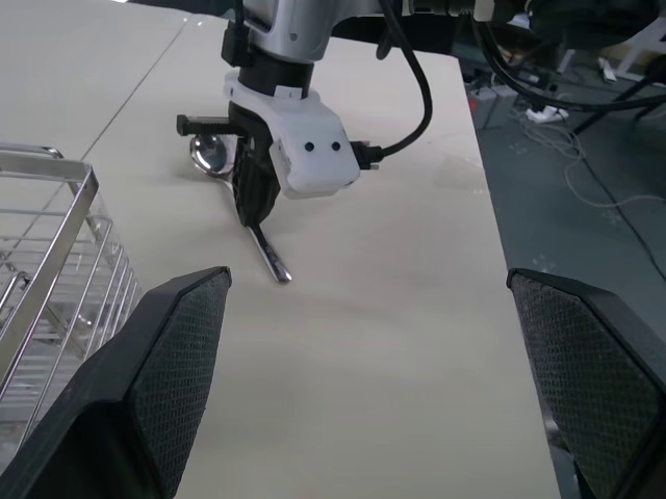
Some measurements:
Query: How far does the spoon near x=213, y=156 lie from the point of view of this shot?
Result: 14.1 inches
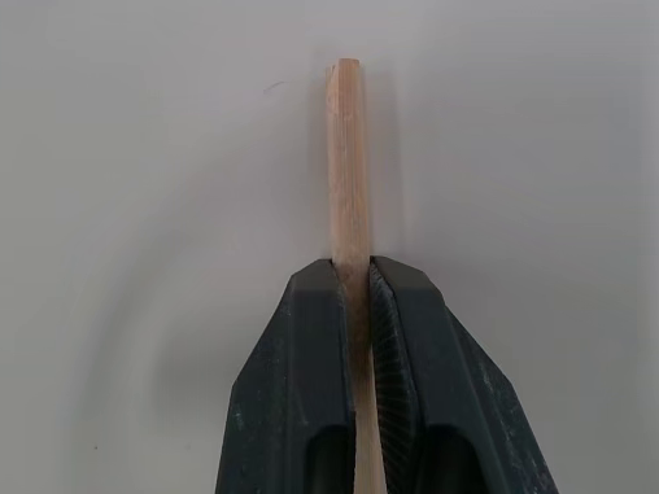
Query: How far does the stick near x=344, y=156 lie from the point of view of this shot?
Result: 3.8 inches
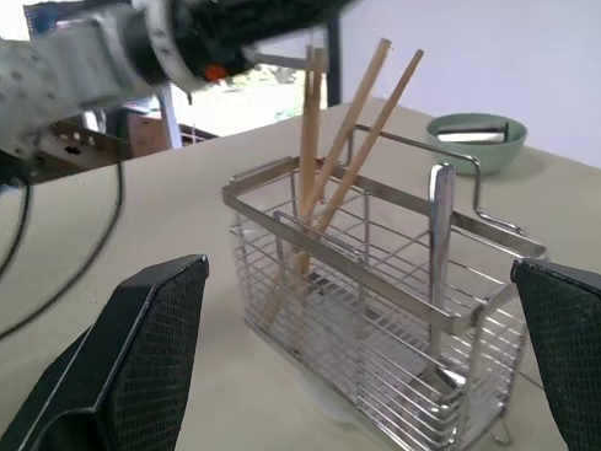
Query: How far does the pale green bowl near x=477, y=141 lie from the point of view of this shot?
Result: 27.3 inches
